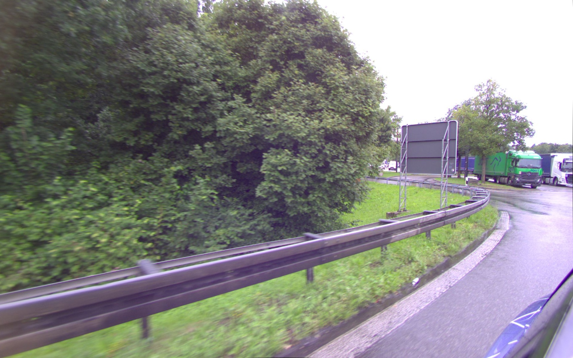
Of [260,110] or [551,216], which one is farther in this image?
[551,216]

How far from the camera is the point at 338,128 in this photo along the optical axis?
6.75 metres

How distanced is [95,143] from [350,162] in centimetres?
699

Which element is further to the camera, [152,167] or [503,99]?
[503,99]

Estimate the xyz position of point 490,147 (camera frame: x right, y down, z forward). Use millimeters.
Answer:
(20536, -2682, 29306)

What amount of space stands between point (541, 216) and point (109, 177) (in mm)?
13972

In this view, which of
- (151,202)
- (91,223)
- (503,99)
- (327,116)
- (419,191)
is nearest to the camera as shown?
(91,223)

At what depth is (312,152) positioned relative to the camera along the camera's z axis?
7192 millimetres

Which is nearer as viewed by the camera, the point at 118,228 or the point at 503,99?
the point at 118,228

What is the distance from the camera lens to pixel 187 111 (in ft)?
27.3

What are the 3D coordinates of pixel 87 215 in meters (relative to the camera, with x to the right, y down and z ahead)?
(-3.55, 0.70, 5.38)

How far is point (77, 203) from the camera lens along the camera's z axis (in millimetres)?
6356

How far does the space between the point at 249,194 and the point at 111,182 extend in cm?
356

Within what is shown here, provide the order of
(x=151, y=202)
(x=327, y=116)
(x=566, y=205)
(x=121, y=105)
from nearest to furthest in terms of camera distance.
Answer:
1. (x=151, y=202)
2. (x=327, y=116)
3. (x=121, y=105)
4. (x=566, y=205)

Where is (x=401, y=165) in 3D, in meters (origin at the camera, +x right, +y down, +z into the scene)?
(5.54, -0.47, 13.79)

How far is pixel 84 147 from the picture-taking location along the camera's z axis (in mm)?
8952

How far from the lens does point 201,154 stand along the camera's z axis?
7.21 m

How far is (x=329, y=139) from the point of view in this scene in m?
7.16

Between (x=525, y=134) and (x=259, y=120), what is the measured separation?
35404 millimetres

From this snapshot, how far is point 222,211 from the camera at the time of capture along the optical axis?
7.14 metres

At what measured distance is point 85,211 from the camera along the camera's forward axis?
5.71m

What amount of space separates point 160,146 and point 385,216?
12.3 metres

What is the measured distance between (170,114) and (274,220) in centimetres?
399
